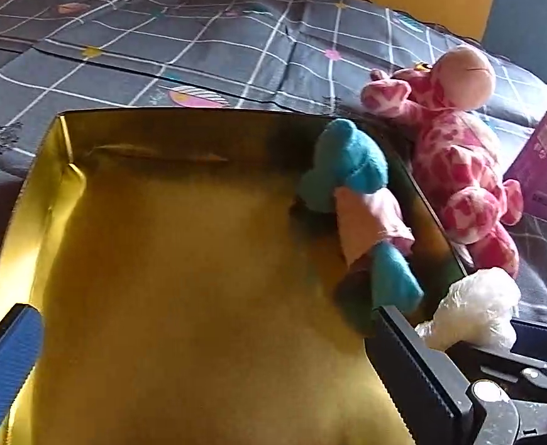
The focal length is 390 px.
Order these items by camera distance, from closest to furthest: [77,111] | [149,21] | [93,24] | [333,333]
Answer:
[333,333] → [77,111] → [93,24] → [149,21]

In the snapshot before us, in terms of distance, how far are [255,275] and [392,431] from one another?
0.459ft

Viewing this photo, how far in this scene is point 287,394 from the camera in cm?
21.0

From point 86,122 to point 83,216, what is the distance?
0.08 metres

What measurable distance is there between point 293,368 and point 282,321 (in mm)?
33

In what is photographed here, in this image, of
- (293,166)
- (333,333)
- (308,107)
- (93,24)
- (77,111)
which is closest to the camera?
(333,333)

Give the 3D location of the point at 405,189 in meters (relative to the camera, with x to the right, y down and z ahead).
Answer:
(0.104, -0.024, 0.289)

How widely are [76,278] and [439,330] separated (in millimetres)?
217

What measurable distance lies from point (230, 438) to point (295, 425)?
0.04 meters

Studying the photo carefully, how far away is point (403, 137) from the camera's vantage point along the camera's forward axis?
0.41m

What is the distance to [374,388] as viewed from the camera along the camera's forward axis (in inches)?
8.79

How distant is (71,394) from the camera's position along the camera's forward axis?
0.18 meters

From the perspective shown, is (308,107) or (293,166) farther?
(308,107)

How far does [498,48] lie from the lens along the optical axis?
83.8 cm

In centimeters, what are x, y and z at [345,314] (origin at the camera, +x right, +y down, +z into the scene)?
(5.0, 6.2, 25.7)

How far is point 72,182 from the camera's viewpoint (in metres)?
0.28

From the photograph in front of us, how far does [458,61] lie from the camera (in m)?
0.36

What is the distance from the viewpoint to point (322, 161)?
11.16 inches

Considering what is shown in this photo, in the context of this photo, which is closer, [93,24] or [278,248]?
[278,248]

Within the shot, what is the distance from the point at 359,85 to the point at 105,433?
497mm

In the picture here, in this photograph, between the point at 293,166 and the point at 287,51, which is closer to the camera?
the point at 293,166

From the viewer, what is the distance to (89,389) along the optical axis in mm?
183

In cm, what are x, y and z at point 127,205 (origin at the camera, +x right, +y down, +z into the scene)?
(-11.0, -1.2, 27.7)
